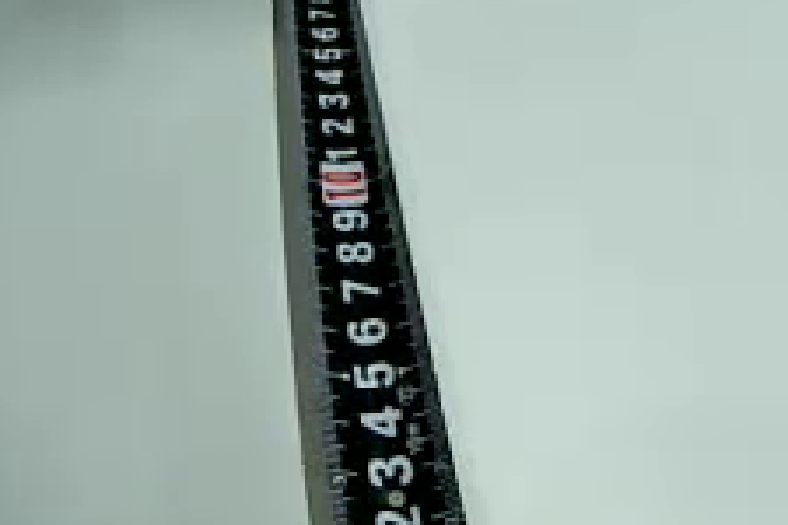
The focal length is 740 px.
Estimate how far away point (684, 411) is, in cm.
15.6
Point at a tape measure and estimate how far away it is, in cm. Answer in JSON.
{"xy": [386, 488], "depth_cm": 12.3}
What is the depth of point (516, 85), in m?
0.22
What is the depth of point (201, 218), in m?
0.18
